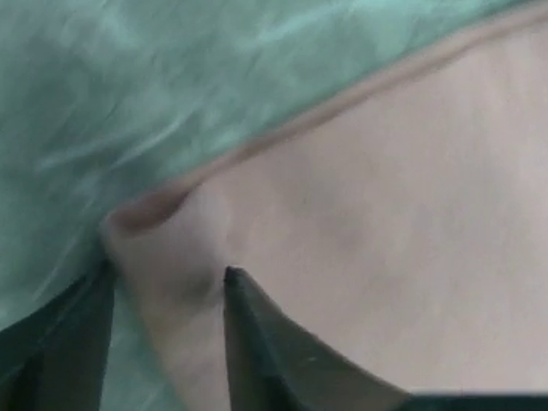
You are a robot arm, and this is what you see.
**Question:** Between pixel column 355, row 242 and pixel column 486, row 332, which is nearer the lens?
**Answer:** Pixel column 355, row 242.

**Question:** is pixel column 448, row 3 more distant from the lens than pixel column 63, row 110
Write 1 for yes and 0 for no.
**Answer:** 1

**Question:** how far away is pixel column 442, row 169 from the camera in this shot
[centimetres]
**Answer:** 17.9 cm.

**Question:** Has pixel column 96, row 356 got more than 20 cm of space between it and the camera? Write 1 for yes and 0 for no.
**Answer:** 0

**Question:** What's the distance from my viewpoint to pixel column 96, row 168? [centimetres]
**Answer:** 13.7 cm.

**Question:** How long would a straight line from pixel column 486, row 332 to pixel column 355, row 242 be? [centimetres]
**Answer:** 6.8 cm.

